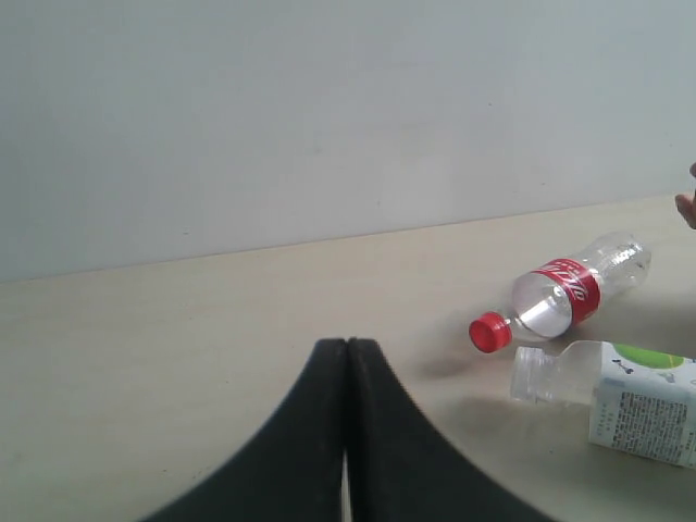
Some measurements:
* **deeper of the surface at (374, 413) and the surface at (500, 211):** the surface at (500, 211)
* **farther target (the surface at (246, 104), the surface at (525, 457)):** the surface at (246, 104)
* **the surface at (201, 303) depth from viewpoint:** 0.583 metres
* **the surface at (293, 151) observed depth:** 0.655 metres
